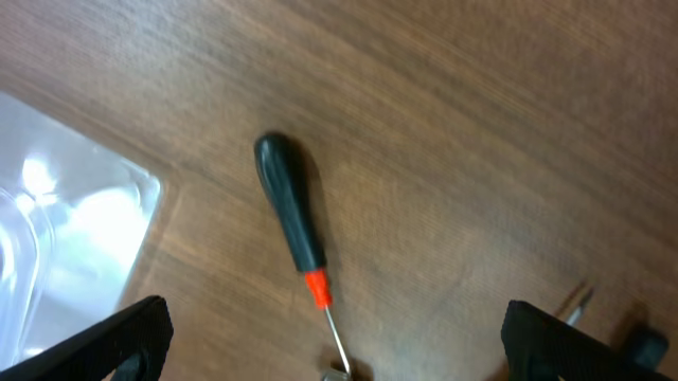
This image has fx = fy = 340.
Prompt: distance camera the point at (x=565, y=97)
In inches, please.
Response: 6.9 in

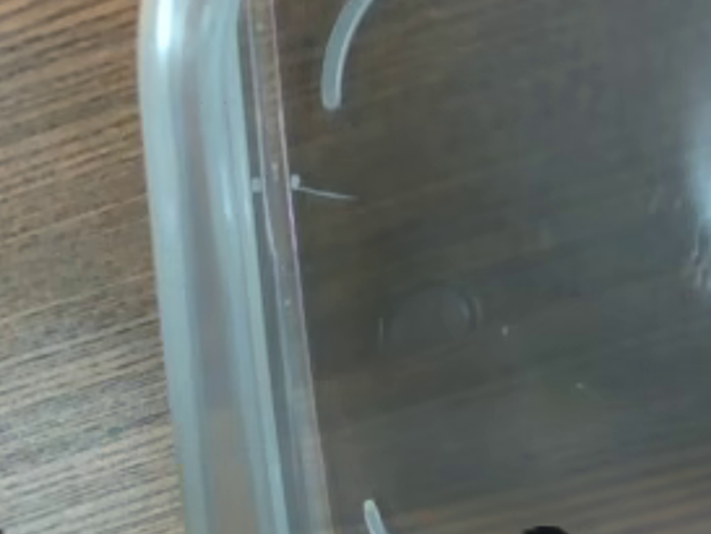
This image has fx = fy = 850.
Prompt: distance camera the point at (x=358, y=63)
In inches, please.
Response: 5.8 in

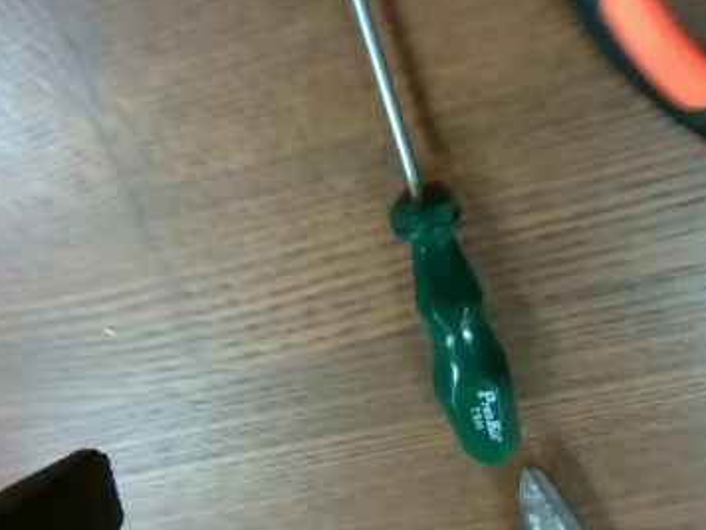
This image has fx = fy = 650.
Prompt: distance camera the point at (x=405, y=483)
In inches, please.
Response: 7.4 in

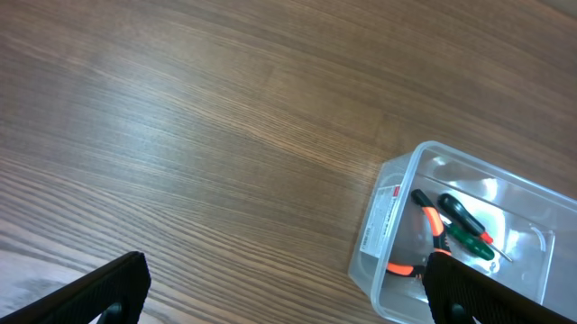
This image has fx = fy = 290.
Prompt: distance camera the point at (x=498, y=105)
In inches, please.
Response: 17.3 in

